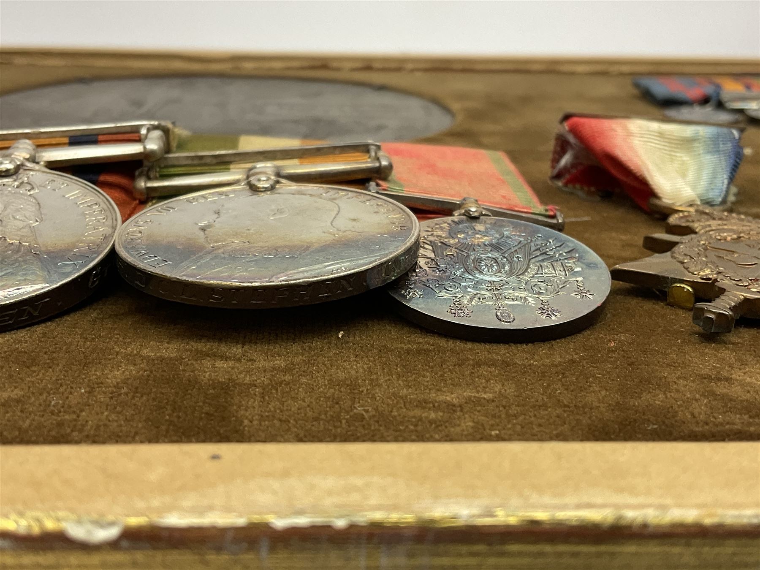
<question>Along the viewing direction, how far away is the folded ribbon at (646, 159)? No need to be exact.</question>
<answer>18 centimetres from the camera.</answer>
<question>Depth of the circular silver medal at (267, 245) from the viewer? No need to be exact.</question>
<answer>Approximately 14 centimetres.</answer>
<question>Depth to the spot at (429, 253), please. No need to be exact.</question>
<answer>Roughly 15 centimetres.</answer>
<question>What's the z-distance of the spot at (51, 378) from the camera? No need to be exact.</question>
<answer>I'd say 13 centimetres.</answer>
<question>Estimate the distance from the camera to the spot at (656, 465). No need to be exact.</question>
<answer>Estimated at 12 centimetres.</answer>
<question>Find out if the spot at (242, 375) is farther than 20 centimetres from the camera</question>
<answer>No.</answer>
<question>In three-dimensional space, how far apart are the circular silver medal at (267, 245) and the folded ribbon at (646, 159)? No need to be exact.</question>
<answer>Straight line: 7 centimetres.</answer>
